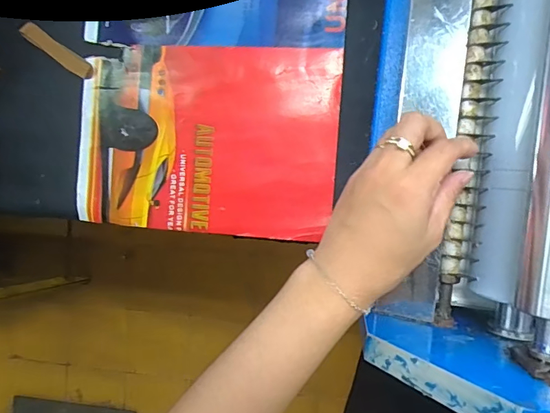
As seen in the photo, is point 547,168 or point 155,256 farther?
point 155,256

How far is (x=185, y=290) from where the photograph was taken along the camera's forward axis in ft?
4.142

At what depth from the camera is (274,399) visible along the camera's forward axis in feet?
0.851

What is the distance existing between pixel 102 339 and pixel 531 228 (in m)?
1.303

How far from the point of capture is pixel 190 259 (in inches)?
49.76

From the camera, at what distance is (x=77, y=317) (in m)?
1.304

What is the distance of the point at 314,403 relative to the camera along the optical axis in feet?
4.195

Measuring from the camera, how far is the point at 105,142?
0.485 metres

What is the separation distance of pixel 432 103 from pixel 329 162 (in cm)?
13.7

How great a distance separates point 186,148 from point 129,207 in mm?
94

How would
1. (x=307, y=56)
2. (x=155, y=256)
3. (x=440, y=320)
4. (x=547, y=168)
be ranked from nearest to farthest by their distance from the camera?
1. (x=547, y=168)
2. (x=440, y=320)
3. (x=307, y=56)
4. (x=155, y=256)

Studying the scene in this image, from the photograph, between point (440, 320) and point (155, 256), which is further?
point (155, 256)

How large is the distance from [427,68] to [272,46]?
7.03 inches

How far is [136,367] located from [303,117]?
1123 mm

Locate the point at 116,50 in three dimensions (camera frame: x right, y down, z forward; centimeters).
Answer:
(-17.6, -17.4, 47.4)

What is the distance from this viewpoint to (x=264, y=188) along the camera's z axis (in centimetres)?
46.4

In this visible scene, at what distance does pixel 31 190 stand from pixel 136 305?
2.791ft

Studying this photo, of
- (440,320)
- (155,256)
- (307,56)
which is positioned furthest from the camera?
(155,256)

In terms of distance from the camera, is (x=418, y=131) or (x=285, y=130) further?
(x=285, y=130)

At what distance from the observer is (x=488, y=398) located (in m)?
0.223

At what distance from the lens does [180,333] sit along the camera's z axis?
127.8cm

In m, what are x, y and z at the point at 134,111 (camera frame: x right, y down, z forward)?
(-0.157, -0.106, 0.478)

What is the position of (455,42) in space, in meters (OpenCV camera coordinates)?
(0.138, -0.125, 0.326)
